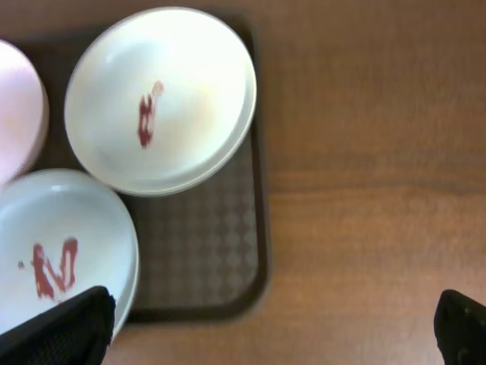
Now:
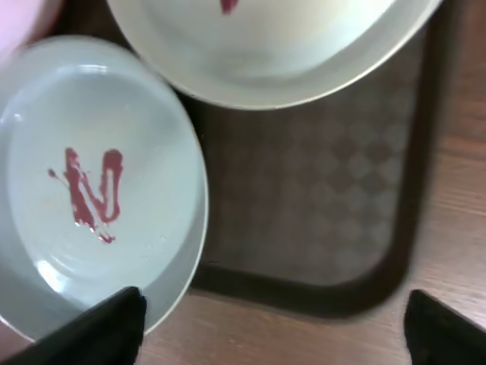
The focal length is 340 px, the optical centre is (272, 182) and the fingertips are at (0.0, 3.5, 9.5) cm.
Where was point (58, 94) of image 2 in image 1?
[32, 208]
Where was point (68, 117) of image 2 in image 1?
[37, 222]
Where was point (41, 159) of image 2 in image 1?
[13, 255]
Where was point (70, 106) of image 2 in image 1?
[40, 215]
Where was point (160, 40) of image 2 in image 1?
[104, 164]
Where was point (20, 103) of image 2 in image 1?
[1, 219]
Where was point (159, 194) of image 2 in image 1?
[104, 261]
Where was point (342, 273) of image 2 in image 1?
[234, 290]
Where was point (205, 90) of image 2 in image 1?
[135, 187]
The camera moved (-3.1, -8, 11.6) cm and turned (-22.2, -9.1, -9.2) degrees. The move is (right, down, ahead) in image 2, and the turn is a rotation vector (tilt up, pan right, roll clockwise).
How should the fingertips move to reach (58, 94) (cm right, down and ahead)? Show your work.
Match in image 1: (32, 208)
Lens distortion: small
Without the rotation = (32, 208) rotated by (22.2, 9.1, 9.2) degrees = (102, 42)
Disparity in y = 42 - 94 = -52 px
Pixels from centre = 42 - 182 = -140 px
Depth = (focal length * move down - pixels from centre * move ahead) / disparity = (340 * (-8) - (-140) * 11.6) / (-52) = (-2720 - (-1624)) / (-52) = -1096 / (-52) = 21.1 cm
Right of the camera: about -13.4 cm
Down from the camera: about -5.6 cm
From the fingertips = (right, down, depth) - fingertips = (-13.4, -5.6, 21.1) - (0.0, 3.5, 9.5) = (-13.4, -9.1, 11.6) cm
Would closing now pinch that exact spot? no
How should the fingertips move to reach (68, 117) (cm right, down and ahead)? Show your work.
Match in image 1: (37, 222)
Lens distortion: small
Without the rotation = (37, 222) rotated by (22.2, 9.1, 9.2) degrees = (108, 57)
Disparity in y = 57 - 117 = -60 px
Pixels from centre = 57 - 182 = -125 px
Depth = (focal length * move down - pixels from centre * move ahead) / disparity = (340 * (-8) - (-125) * 11.6) / (-60) = (-2720 - (-1450)) / (-60) = -1270 / (-60) = 21.2 cm
Right of the camera: about -12.9 cm
Down from the camera: about -4.1 cm
From the fingertips = (right, down, depth) - fingertips = (-12.9, -4.1, 21.2) - (0.0, 3.5, 9.5) = (-12.9, -7.6, 11.7) cm
Would closing now pinch that exact spot? no
